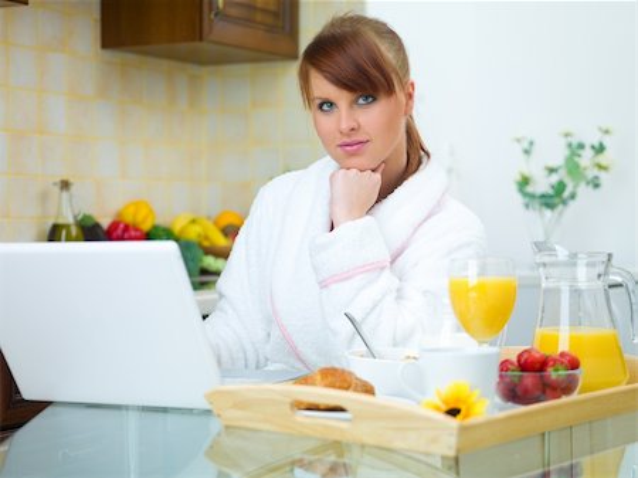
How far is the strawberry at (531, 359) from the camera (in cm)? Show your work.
Edge pixels: (516, 359), (546, 359)
Real size across the view ≈ 3.5 cm
Size in the image = 546 - 516 = 30 px
Focal length ≈ 1460 px
Depth = focal length · real size / size in the image = 1460 · 3.5 / 30 = 170.3 cm
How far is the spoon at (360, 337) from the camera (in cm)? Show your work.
Edge pixels: (346, 312), (376, 358)
Real size across the view ≈ 6.8 cm
Size in the image = √((376 - 346)² + (358 - 312)²) = 55 px
Depth = focal length · real size / size in the image = 1460 · 6.8 / 55 = 180.5 cm
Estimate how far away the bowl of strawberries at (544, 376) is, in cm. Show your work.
Edge pixels: (498, 376), (580, 376)
Real size across the view ≈ 9.3 cm
Size in the image = 580 - 498 = 82 px
Depth = focal length · real size / size in the image = 1460 · 9.3 / 82 = 165.6 cm
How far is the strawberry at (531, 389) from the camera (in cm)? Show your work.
Edge pixels: (529, 372), (529, 403)
Real size across the view ≈ 3.5 cm
Size in the image = 403 - 372 = 31 px
Depth = focal length · real size / size in the image = 1460 · 3.5 / 31 = 164.8 cm
